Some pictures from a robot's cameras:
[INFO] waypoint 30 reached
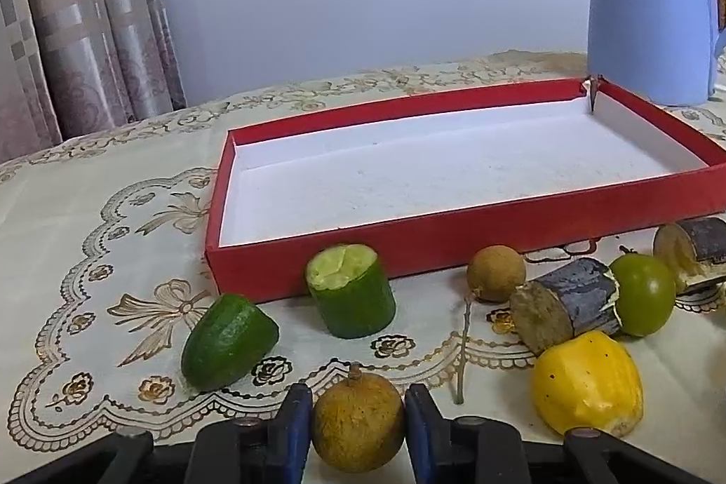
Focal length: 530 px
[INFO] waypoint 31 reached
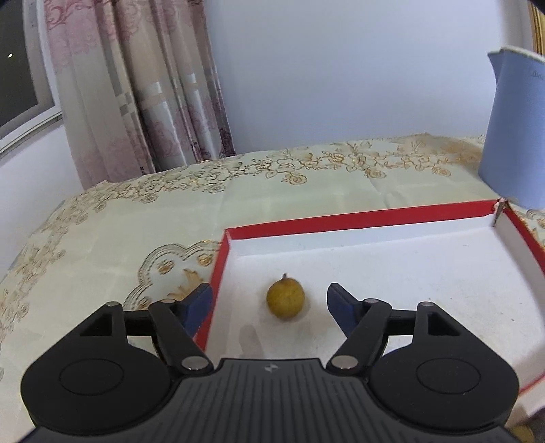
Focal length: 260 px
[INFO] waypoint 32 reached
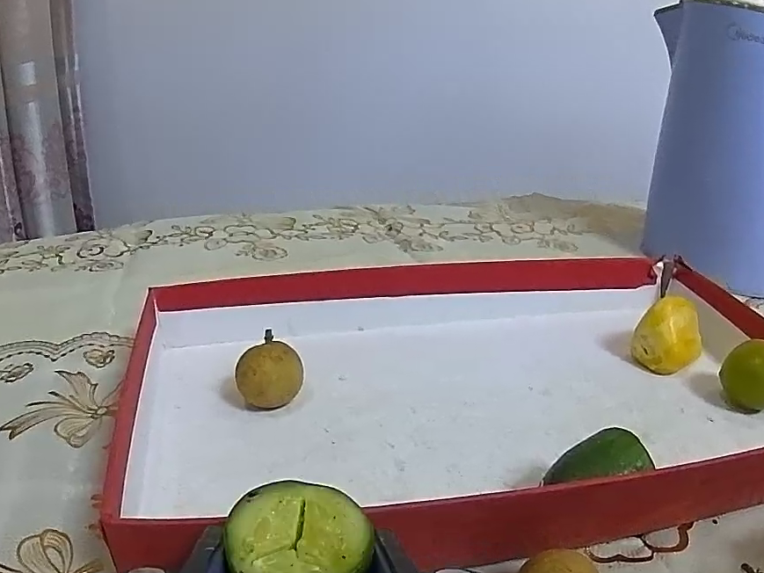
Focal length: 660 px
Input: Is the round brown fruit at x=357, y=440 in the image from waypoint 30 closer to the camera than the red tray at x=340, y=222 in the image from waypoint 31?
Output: Yep.
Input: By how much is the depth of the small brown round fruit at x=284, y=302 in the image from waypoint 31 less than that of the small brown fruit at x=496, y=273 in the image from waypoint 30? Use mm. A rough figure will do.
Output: 48 millimeters.
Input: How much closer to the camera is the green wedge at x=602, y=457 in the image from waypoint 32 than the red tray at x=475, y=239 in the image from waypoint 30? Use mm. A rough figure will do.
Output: 50 millimeters.
